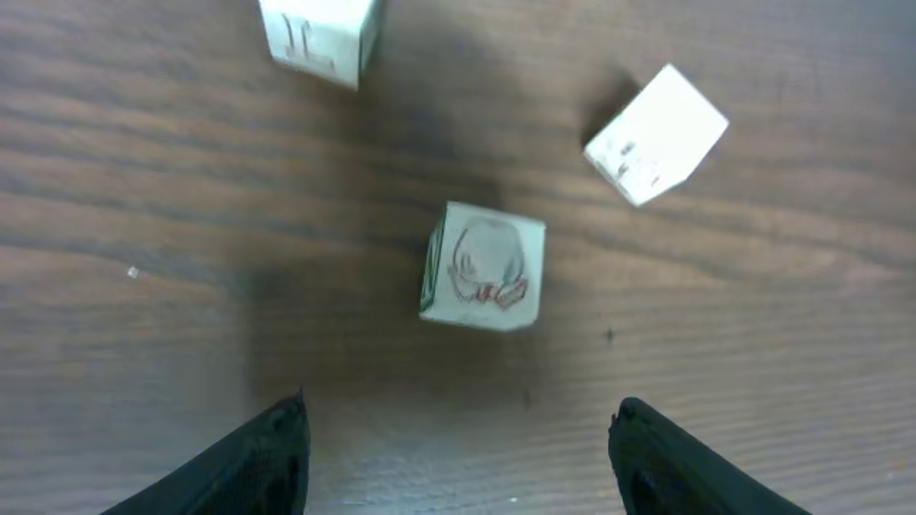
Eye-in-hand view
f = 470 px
<question>The sketched block located at (x=485, y=268): does the gripper go up or down in its camera picture to point straight at it? Use a full sentence.</question>
<answer>Per the wrist feed, pointing the jaws at the sketched block located at (x=485, y=268) needs a move up.</answer>
<question>Please say if the inked block located at (x=322, y=36) is on the left or right of the tool. Use a full sentence.</question>
<answer>With the gripper as reference, the inked block located at (x=322, y=36) sits to the left.</answer>
<question>With 4.4 centimeters more along my pointing direction, would I still be short of the inked block located at (x=322, y=36)? (yes/no)</question>
<answer>Yes.</answer>
<question>How far forward until the jaws are level with the tilted block located at (x=657, y=132)? [centimeters] Use a full sentence.</question>
<answer>Along the tool axis, the tilted block located at (x=657, y=132) sits beyond the tool tip by 8.7 centimeters.</answer>
